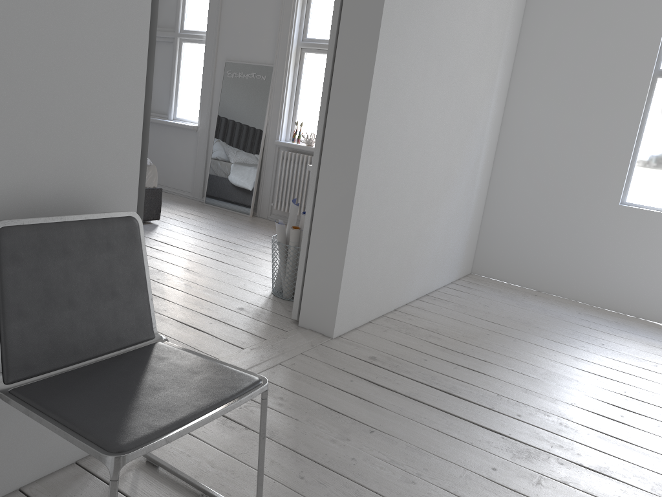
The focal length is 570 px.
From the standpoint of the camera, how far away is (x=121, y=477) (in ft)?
5.58

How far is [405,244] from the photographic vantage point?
3.55 m

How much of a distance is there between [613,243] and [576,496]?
2.86 metres

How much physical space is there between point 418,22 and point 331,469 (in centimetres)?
225

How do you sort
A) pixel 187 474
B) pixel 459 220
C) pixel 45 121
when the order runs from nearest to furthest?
1. pixel 45 121
2. pixel 187 474
3. pixel 459 220

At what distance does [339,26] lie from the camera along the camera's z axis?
2832mm

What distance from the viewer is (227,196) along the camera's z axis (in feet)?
20.1

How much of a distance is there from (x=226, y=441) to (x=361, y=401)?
643 mm

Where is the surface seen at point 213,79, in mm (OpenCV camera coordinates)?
(-1273, -1802, 6184)

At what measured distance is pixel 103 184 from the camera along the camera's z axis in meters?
1.60

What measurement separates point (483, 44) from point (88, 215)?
3208 millimetres

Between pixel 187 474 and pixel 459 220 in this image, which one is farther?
pixel 459 220

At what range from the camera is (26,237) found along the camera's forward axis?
51.6 inches

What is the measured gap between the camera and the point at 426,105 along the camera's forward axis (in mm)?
3327

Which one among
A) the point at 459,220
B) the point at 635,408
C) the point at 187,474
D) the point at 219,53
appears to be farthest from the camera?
the point at 219,53

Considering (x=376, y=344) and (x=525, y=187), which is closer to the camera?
(x=376, y=344)

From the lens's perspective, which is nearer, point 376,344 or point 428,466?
point 428,466

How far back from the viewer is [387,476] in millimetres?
1894

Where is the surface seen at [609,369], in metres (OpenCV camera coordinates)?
(1.53, 0.68, 3.16)

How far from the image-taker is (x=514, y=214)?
185 inches

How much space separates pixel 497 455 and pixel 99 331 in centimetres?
149

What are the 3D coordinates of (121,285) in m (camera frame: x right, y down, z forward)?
(-0.56, 0.10, 1.53)

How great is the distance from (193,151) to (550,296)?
4098 millimetres
